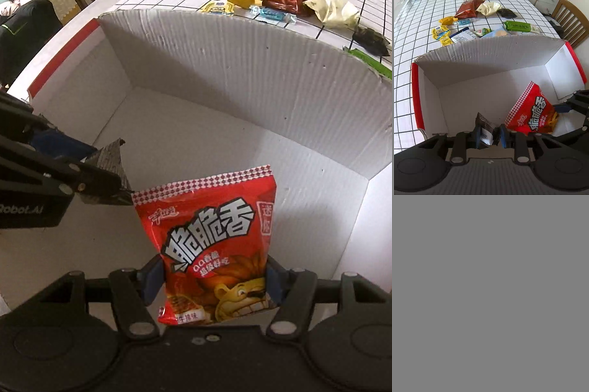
Query: Distance of the red snack bag located at (x=219, y=242) from the lens in cm? Digits only.
Result: 13.0
Query: Tell me the depth offset from point (x=290, y=386) to point (x=208, y=254). (in cm) Digits only.
Result: 9.5
Query: How far is point (x=45, y=116) from me, looking through this camera in cm? Digits only.
Result: 17.2
Query: Is point (x=164, y=198) out past 10 cm from the camera? Answer yes or no.
Result: Yes
Query: what is distance of point (x=244, y=276) to the camera
(in cm) Digits only.
Result: 12.3
Query: Please report the distance between the lens and point (x=342, y=297). (in cm) Digits only.
Result: 6.4
Query: Estimate how far from the lens point (x=102, y=67) is. (in cm) Digits only.
Result: 19.8
